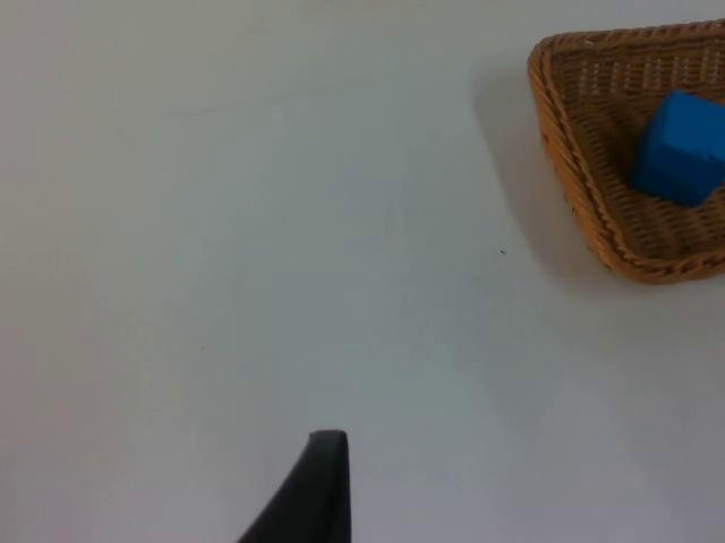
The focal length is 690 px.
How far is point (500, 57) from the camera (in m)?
0.574
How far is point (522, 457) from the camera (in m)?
0.421
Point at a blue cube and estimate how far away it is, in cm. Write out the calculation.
Pixel: (681, 148)
Endpoints: (671, 201), (699, 97)
Apparent span = √((699 − 671)² + (201 − 97)²) = 108 px
Real span ≈ 7.1 cm
Depth = focal length × real span ÷ apparent span = 690 × 7.1 ÷ 108 = 45.4 cm
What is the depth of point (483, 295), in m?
0.469
